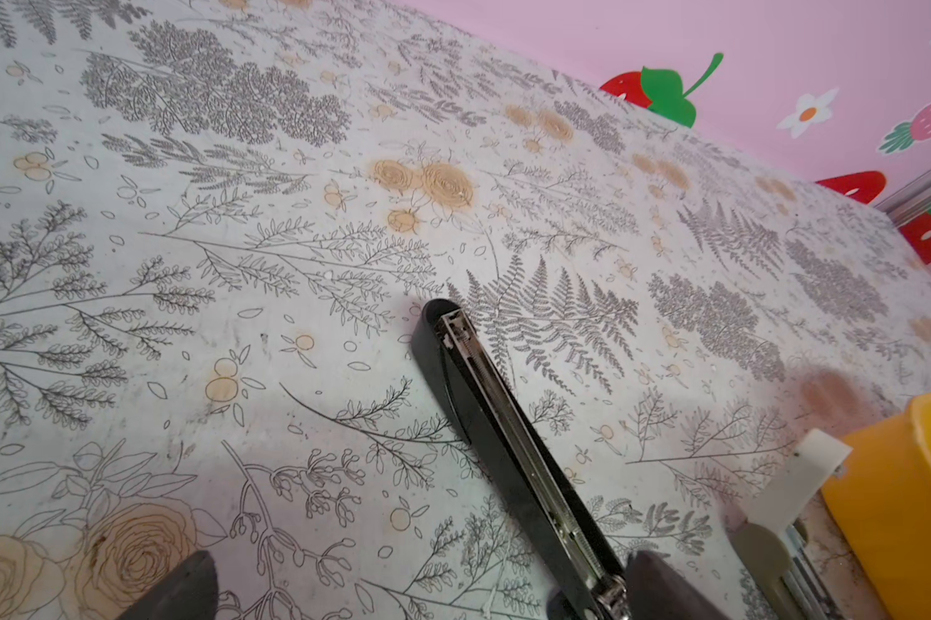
> How far forward until the jaws are level with the yellow tray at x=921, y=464?
Options: 11.2 cm | 25.6 cm | 38.7 cm | 17.0 cm
11.2 cm
> In which lateral direction, left or right, does the yellow tray sit relative to the gripper?
Options: left | right
right
